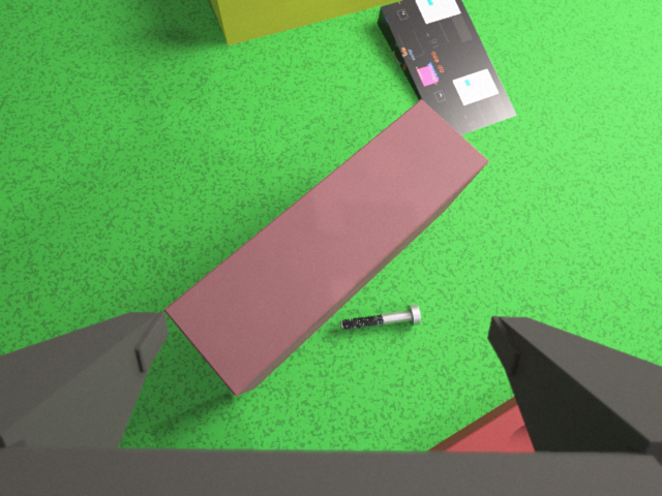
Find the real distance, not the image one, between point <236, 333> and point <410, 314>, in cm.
~10.0 cm
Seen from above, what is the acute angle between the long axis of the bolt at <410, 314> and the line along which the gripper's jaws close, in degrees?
~9°
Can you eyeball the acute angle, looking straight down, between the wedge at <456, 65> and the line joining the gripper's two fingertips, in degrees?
~66°
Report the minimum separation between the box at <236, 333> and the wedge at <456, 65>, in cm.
~3.4 cm
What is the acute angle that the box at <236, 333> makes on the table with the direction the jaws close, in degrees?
~44°
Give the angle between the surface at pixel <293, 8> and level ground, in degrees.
~90°
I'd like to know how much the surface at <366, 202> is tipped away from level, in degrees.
~0°
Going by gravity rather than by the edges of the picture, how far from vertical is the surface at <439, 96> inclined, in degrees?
~82°
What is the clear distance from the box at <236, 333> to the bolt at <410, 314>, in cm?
~0.5 cm
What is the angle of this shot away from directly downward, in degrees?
~17°
